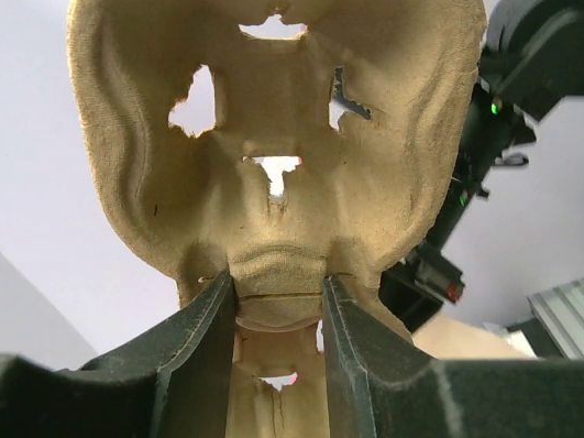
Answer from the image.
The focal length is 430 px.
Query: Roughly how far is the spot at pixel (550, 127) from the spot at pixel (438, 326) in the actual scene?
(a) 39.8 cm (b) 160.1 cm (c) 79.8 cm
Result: (a) 39.8 cm
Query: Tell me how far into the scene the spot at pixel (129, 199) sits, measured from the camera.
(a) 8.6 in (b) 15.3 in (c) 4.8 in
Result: (c) 4.8 in
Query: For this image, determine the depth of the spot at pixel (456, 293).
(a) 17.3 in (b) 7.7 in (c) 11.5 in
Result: (c) 11.5 in
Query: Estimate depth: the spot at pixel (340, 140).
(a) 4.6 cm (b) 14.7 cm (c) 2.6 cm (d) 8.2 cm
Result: (b) 14.7 cm
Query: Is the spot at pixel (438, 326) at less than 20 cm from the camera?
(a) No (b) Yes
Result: (a) No
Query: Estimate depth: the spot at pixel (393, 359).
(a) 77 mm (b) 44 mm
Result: (a) 77 mm
